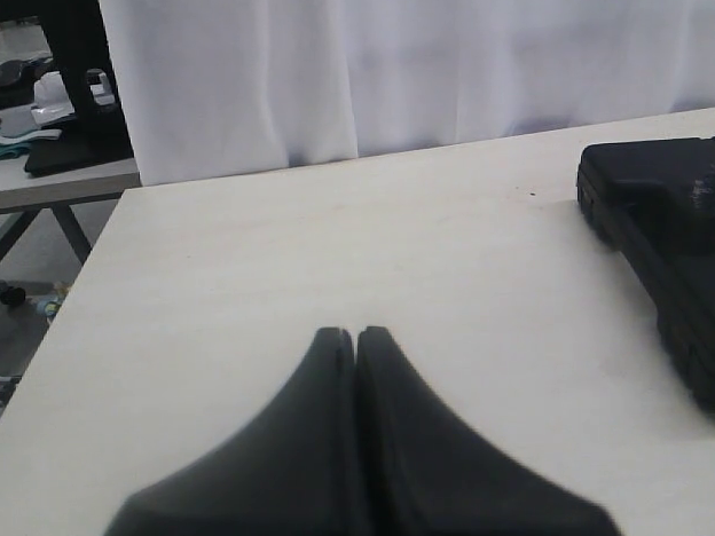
How much distance lies between pixel 558,89 and the case @ 670,223, point to point? [cm] Format: JSON
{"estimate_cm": 33.5}
What is the distance between the camera and the case @ 670,223? [cm] Format: JSON
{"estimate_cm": 40.1}
Estimate the distance between the camera and pixel 94,31. [cm] Format: JSON
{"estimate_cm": 72.8}
how far apart pixel 399,40 and pixel 680,438
[cm] Format: JSON
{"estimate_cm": 47.9}
Which is the more distant of pixel 558,89 and pixel 704,245? Format: JSON
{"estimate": "pixel 558,89"}
